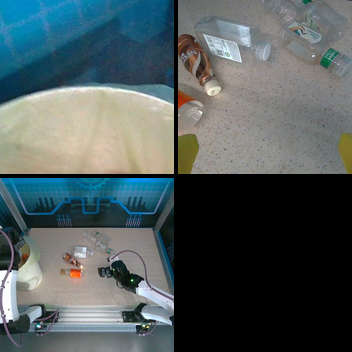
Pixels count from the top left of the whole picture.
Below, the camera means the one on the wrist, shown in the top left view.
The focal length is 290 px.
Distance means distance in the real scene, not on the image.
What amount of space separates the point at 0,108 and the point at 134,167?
156mm

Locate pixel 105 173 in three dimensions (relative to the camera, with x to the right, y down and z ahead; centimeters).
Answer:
(2.2, 10.1, 34.1)

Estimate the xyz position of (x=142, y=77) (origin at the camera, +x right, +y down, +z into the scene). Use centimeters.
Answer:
(8.7, -1.5, 45.3)

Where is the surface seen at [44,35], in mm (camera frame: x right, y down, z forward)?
(-38, -47, 291)

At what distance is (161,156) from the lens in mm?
287

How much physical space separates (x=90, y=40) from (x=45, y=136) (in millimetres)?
115

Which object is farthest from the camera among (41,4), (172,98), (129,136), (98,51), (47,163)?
(98,51)

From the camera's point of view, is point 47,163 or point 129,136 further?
point 47,163

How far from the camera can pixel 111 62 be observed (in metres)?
0.38

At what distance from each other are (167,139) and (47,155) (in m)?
0.13

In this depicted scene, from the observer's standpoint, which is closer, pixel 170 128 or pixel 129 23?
pixel 170 128

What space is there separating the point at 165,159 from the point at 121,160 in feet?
0.18

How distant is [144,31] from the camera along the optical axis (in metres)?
0.39

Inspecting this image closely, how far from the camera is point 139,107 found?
26.0 centimetres

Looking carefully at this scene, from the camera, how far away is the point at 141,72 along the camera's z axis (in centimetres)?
44.3

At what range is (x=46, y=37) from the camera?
11.58 inches

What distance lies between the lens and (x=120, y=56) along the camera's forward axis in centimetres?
38.5

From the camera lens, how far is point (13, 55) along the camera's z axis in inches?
11.11

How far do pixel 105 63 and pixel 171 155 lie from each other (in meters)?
0.15

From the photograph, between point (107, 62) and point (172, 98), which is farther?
point (107, 62)

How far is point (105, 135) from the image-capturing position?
29.9 centimetres

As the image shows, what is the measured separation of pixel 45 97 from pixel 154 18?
20.3 cm

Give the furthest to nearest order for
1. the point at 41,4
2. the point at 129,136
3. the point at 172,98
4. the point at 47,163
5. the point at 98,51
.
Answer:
the point at 98,51 → the point at 47,163 → the point at 129,136 → the point at 41,4 → the point at 172,98
